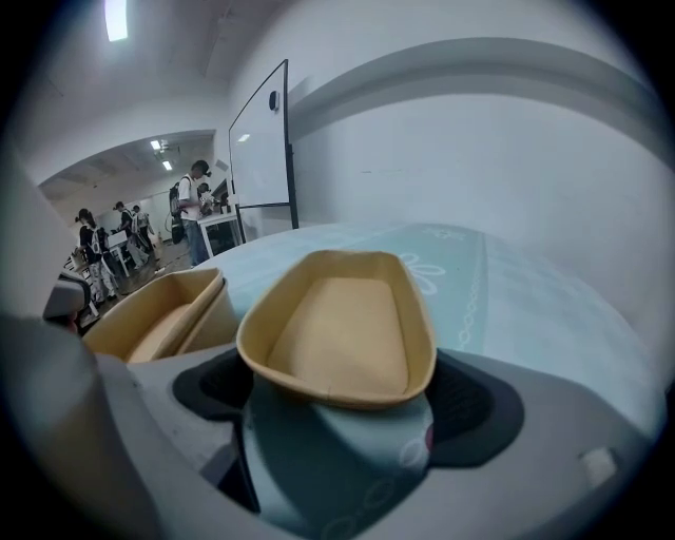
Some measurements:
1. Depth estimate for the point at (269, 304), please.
0.101 metres
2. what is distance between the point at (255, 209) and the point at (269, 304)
2.394 metres
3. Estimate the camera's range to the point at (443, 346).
0.116 metres
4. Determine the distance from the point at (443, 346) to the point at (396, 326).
0.054 metres
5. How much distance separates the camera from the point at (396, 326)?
0.113 metres
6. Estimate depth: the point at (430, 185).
0.597 metres
